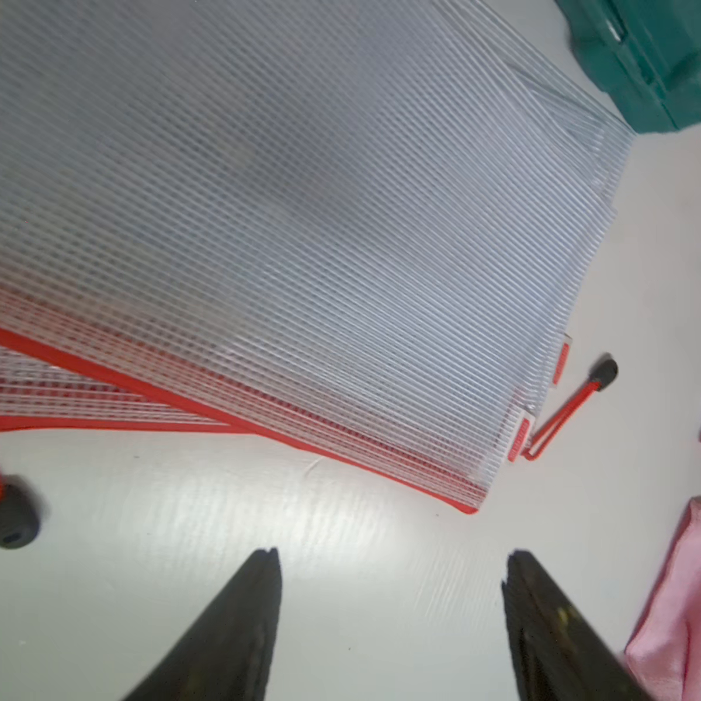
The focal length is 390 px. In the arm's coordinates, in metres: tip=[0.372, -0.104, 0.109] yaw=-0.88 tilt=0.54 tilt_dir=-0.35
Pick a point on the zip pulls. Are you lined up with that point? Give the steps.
Zip pulls: pixel (6, 526)
Where the gripper would land: (302, 434)
Offset right in the picture ~ -0.102 m
Offset up in the picture ~ -0.014 m
Picture right, in the arm's axes = (cos(yaw), sin(yaw)) = (cos(-0.88), sin(-0.88)) = (0.637, -0.771)
Picture up, in the arm's axes = (-sin(yaw), cos(yaw)) = (0.771, 0.637)
Move = offset right * picture right + offset up * picture up = -0.102 * (0.637, -0.771) + (-0.014) * (0.771, 0.637) = (-0.076, 0.070) m
New position = tip + move = (0.372, -0.104) + (-0.076, 0.070) = (0.296, -0.034) m
Length of the move = sqrt((-0.076)**2 + 0.070**2) = 0.103 m
Lined up (within 0.02 m)? 0.103 >= 0.02, so no
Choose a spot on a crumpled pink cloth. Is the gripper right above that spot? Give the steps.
Crumpled pink cloth: pixel (697, 608)
Where the gripper would land: (302, 434)
Offset right in the picture ~ 0.352 m
Offset up in the picture ~ -0.227 m
Picture right, in the arm's axes = (cos(yaw), sin(yaw)) = (cos(-0.88), sin(-0.88)) = (0.637, -0.771)
Picture up, in the arm's axes = (-sin(yaw), cos(yaw)) = (0.771, 0.637)
Move = offset right * picture right + offset up * picture up = 0.352 * (0.637, -0.771) + (-0.227) * (0.771, 0.637) = (0.049, -0.416) m
New position = tip + move = (0.372, -0.104) + (0.049, -0.416) = (0.421, -0.520) m
Length of the move = sqrt(0.049**2 + (-0.416)**2) = 0.419 m
Lined up (within 0.02 m)? 0.419 >= 0.02, so no
